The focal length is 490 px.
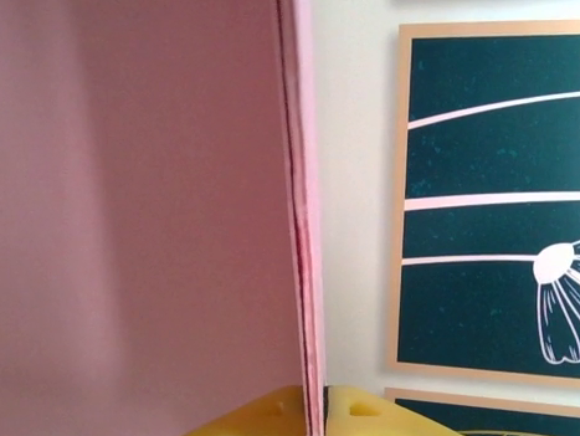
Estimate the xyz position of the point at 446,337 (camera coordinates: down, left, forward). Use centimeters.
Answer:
(11.7, -15.4, 47.2)

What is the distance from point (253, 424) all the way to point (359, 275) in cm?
40.7

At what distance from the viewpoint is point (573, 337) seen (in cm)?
44.3

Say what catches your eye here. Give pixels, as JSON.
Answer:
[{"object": "upright pink wall", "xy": [97, 179]}]

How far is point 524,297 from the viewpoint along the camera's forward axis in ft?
1.46

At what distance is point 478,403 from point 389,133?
0.935 feet

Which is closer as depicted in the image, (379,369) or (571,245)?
(571,245)

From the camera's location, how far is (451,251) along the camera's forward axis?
0.45 meters

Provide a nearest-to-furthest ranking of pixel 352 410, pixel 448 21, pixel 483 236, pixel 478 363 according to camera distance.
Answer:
pixel 352 410 → pixel 448 21 → pixel 483 236 → pixel 478 363

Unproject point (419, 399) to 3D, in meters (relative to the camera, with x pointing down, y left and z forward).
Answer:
(0.187, -0.134, 0.495)

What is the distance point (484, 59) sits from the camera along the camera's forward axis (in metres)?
0.40

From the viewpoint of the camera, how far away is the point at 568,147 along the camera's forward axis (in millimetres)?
405

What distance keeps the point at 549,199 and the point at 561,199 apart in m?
0.01

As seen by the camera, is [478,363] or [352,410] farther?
[478,363]

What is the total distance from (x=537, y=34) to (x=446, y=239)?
0.19 metres

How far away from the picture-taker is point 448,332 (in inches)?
18.49

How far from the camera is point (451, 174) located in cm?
43.3

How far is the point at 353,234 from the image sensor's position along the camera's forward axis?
1.527 ft
